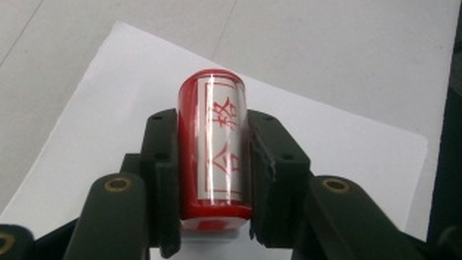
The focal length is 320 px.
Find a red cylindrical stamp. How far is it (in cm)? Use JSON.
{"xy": [214, 170], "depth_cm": 9.6}
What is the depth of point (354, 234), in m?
0.06
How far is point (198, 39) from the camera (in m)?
0.15
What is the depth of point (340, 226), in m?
0.06
